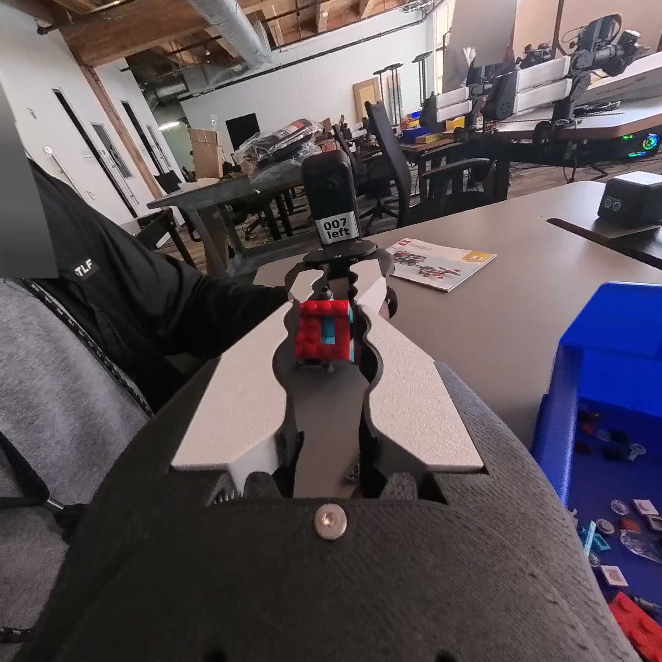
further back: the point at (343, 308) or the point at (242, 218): point at (242, 218)
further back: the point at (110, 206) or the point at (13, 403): point at (110, 206)
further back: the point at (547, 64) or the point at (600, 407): point at (547, 64)
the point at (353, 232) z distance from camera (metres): 0.287
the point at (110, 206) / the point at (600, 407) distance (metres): 5.425
